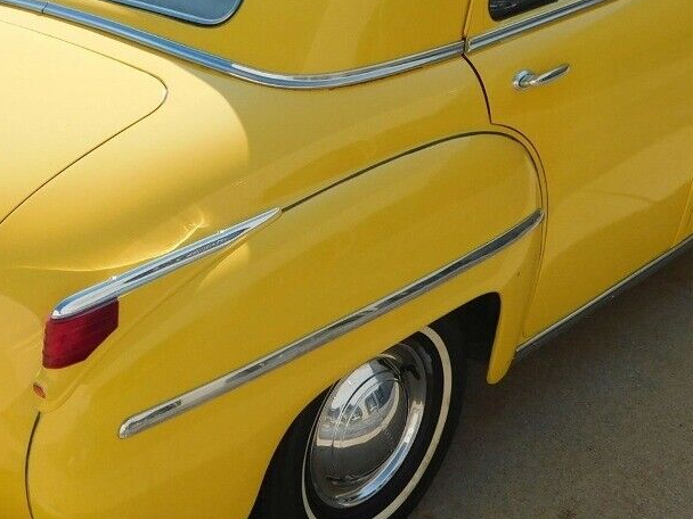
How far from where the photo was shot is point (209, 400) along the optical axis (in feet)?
7.19

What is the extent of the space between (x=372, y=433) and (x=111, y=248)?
3.24 feet

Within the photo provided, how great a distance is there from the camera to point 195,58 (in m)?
2.52

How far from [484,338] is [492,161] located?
0.53 m

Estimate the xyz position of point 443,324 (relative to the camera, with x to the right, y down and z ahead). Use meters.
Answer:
(0.24, 0.16, 2.83)

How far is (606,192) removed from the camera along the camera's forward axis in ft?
10.2

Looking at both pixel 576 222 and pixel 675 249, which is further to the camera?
pixel 675 249

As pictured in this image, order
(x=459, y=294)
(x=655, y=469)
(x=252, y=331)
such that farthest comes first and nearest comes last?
1. (x=655, y=469)
2. (x=459, y=294)
3. (x=252, y=331)

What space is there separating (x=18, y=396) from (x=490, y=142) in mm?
1251

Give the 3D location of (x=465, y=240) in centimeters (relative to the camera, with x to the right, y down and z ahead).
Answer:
(27, -4, 263)

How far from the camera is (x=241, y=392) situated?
2.24 metres

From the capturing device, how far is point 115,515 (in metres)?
2.15

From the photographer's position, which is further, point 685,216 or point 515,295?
point 685,216

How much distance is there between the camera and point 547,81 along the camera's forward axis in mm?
2803

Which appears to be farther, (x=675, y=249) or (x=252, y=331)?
(x=675, y=249)

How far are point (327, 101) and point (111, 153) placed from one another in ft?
1.59

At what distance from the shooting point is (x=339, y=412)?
2.70 metres

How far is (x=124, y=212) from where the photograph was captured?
216cm

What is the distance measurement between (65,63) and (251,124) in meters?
0.52

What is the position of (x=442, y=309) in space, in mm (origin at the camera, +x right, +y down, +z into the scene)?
(220, 113, 2638)

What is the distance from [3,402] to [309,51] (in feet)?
3.23

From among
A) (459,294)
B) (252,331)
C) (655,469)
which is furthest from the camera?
(655,469)

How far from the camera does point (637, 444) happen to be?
10.9 ft
